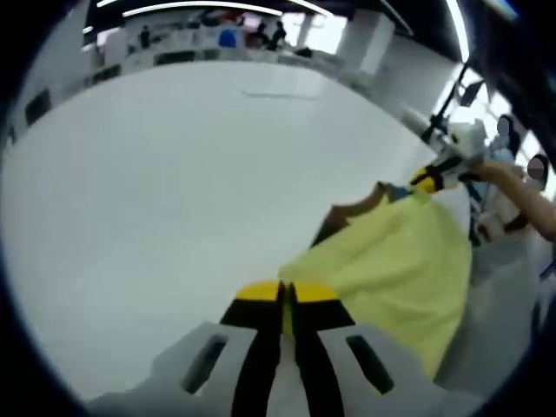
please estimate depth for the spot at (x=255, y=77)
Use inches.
20.3 in or so.

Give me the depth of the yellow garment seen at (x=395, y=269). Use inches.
Around 6.1 in.

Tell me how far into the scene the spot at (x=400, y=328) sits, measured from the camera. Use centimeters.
The camera is 11.5 cm from the spot at (x=400, y=328).

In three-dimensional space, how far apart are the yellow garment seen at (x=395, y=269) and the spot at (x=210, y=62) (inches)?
My estimate is 38.2 in.

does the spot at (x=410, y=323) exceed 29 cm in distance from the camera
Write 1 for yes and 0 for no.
0

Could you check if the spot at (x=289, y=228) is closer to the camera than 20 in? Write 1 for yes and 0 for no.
1

